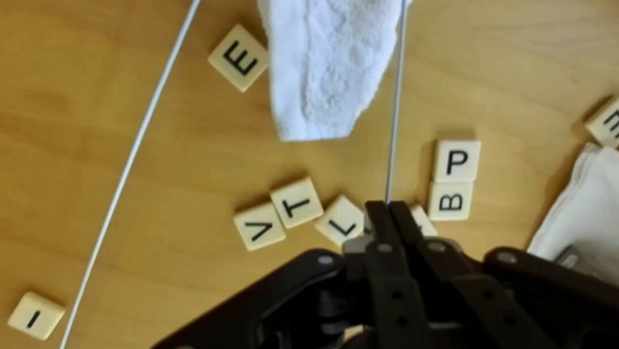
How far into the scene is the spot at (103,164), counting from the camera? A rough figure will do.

About 178 millimetres.

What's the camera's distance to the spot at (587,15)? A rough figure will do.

About 172 millimetres.

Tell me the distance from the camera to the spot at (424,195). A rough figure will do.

About 194 millimetres.

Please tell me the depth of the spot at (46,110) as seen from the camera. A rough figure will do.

About 168 millimetres.

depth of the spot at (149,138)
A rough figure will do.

About 176 millimetres.

